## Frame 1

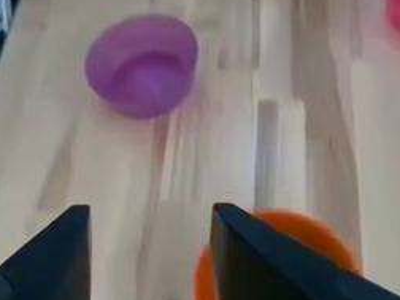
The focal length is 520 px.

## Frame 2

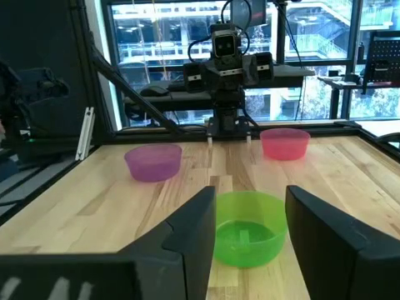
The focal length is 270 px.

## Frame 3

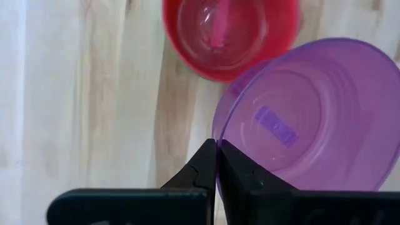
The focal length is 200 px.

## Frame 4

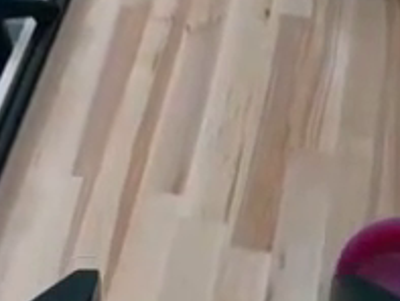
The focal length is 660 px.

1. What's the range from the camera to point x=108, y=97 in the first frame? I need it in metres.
approximately 0.545 meters
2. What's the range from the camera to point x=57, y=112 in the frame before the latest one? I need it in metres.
approximately 0.219 meters
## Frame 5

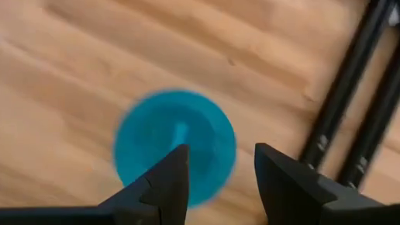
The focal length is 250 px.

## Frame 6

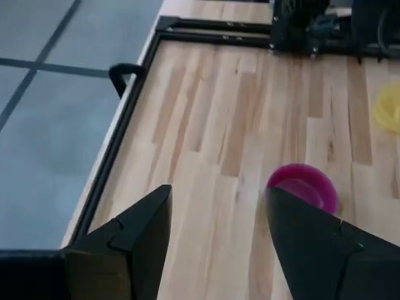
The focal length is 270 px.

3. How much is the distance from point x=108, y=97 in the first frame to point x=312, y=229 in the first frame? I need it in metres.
approximately 0.254 meters
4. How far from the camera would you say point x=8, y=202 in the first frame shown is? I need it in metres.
approximately 0.514 meters
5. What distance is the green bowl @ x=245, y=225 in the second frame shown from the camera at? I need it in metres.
approximately 0.386 meters
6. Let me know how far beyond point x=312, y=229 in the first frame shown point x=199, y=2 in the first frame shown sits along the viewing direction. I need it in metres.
approximately 0.207 meters
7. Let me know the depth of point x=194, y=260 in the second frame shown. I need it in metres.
approximately 0.068 meters
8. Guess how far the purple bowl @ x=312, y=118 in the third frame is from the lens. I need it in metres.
approximately 0.153 meters
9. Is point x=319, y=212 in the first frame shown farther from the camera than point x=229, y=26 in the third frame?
yep
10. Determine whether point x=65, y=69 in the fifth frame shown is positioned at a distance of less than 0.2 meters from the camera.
nope
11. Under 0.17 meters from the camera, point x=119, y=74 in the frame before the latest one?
nope
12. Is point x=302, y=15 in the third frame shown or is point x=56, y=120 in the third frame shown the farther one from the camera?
point x=302, y=15 in the third frame shown
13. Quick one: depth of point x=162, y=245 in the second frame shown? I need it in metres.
approximately 0.062 meters
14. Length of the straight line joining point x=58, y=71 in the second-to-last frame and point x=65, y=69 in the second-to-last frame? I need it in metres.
approximately 0.008 meters
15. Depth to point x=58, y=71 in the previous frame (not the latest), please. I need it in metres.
approximately 0.272 meters
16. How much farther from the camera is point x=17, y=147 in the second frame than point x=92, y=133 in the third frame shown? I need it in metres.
0.609 meters
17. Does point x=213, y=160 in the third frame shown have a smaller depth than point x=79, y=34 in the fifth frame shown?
yep
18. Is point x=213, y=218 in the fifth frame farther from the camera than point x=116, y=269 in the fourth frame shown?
nope
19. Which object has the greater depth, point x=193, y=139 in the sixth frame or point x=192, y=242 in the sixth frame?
point x=193, y=139 in the sixth frame
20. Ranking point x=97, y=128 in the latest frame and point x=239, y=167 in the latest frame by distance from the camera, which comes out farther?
point x=97, y=128 in the latest frame
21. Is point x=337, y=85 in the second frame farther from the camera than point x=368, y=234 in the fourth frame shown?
yep
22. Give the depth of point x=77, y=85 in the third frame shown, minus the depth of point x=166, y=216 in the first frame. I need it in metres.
-0.268 meters
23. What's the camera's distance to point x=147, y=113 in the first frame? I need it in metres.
approximately 0.542 meters
